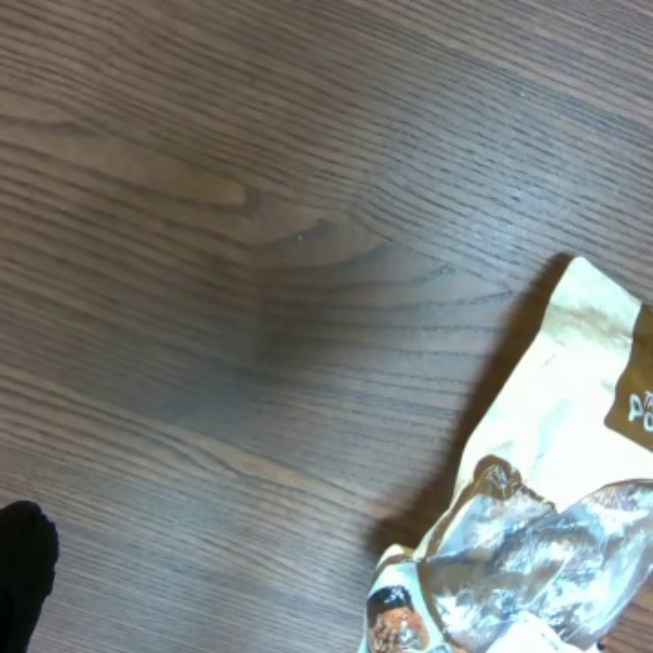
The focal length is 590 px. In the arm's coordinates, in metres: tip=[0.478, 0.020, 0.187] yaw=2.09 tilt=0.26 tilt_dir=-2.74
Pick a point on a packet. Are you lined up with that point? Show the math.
Packet: at (628, 432)
Where the gripper would land: (340, 319)
Offset right in the picture ≈ 0.130 m
Offset up in the picture ≈ -0.045 m
Picture right, in the arm's axes = (cos(yaw), sin(yaw)) = (cos(2.09), sin(2.09)) = (-0.496, 0.868)
Picture up, in the arm's axes = (-sin(yaw), cos(yaw)) = (-0.868, -0.496)
Move = offset right * picture right + offset up * picture up = 0.130 * (-0.496, 0.868) + (-0.045) * (-0.868, -0.496) = (-0.025, 0.135) m
Target = tip + move = (0.478, 0.020) + (-0.025, 0.135) = (0.453, 0.155) m
Distance to move = sqrt((-0.025)^2 + 0.135^2) = 0.137 m
Lined up (within 0.02 m)? 0.137 >= 0.02, so no
